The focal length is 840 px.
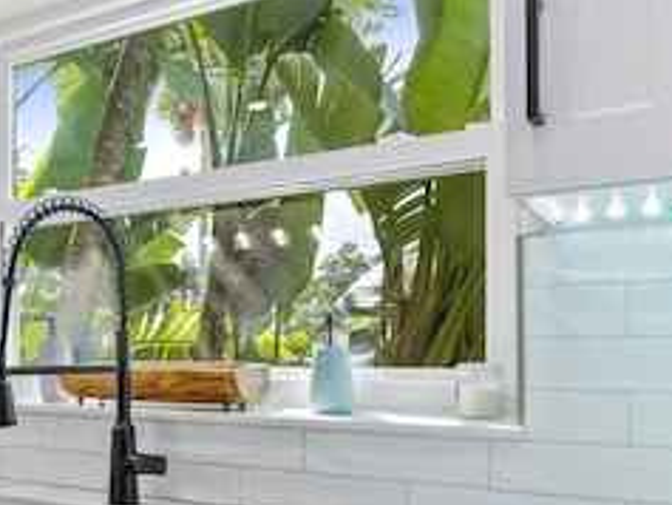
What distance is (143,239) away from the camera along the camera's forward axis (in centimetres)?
202

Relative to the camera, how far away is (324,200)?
188cm

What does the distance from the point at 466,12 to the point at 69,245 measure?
105 centimetres

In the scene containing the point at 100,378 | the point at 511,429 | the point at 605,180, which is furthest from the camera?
the point at 100,378

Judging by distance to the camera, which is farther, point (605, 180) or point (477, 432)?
point (477, 432)

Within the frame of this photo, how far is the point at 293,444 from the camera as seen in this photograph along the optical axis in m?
1.57

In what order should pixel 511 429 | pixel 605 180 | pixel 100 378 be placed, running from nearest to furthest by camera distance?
1. pixel 605 180
2. pixel 511 429
3. pixel 100 378

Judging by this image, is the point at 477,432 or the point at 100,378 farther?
the point at 100,378

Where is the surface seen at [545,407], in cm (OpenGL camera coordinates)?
(32, -25, -143)

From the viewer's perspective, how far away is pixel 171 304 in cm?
198

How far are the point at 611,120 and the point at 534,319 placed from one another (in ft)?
1.45

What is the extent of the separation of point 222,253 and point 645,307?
894 mm

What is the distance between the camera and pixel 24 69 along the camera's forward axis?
2259 mm

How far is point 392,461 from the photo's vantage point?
1.50m

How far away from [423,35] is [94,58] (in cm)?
86

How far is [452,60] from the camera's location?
70.5 inches

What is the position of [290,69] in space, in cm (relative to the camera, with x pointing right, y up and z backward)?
(-12, 40, -196)

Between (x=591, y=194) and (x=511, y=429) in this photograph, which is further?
(x=511, y=429)

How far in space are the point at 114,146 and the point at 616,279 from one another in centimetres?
122

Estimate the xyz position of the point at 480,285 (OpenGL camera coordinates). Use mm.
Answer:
(254, -70, -1705)

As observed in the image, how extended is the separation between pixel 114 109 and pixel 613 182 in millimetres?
1377

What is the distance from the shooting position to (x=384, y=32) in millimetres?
1887

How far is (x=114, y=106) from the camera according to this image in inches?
83.8
